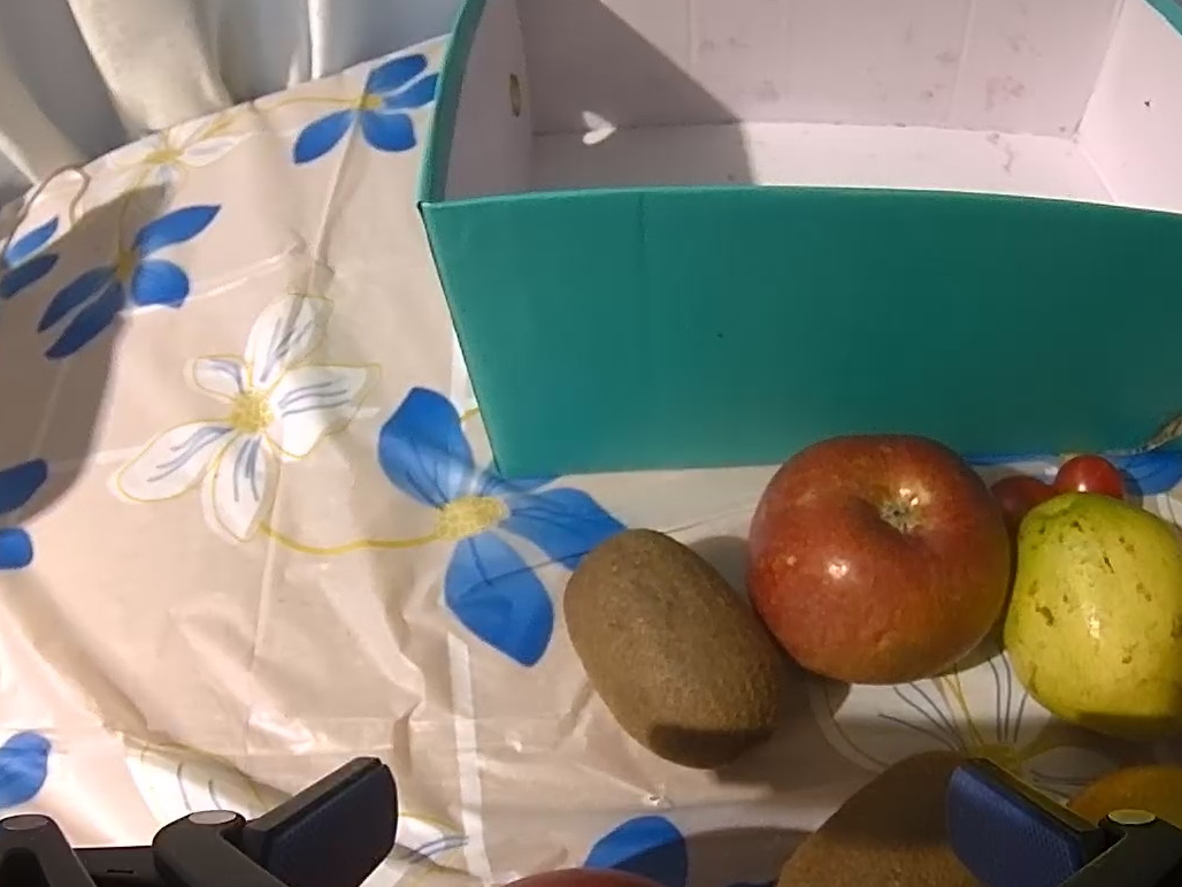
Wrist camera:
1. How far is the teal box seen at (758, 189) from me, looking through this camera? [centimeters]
17.8
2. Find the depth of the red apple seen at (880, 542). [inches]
7.7
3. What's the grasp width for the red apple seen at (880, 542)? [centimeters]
6.6
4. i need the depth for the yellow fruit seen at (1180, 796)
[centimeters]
17.5
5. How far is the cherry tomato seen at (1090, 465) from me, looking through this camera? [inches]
9.6
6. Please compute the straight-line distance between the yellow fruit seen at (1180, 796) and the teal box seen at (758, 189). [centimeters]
17.3
